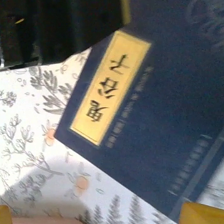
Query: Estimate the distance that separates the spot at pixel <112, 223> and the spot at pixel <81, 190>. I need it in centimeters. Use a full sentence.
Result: Going straight from the spot at pixel <112, 223> to the spot at pixel <81, 190> covers 4.0 centimeters.
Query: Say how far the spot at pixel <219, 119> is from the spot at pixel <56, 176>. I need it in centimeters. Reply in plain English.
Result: Straight-line distance, the spot at pixel <219, 119> to the spot at pixel <56, 176>: 15.2 centimeters.
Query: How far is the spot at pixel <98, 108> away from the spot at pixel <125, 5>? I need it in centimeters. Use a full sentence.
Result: The spot at pixel <98, 108> and the spot at pixel <125, 5> are 9.2 centimeters apart.
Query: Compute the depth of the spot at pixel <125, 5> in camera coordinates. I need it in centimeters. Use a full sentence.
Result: The depth of the spot at pixel <125, 5> is 14.3 centimeters.
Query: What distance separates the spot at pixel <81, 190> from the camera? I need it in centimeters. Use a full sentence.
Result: The distance from the camera to the spot at pixel <81, 190> is 21.9 centimeters.
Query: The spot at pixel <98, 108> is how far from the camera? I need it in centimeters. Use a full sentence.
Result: The spot at pixel <98, 108> has a depth from the camera of 21.2 centimeters.
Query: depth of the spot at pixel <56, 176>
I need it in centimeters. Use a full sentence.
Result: Measured from the camera, the spot at pixel <56, 176> is 23.3 centimeters away.
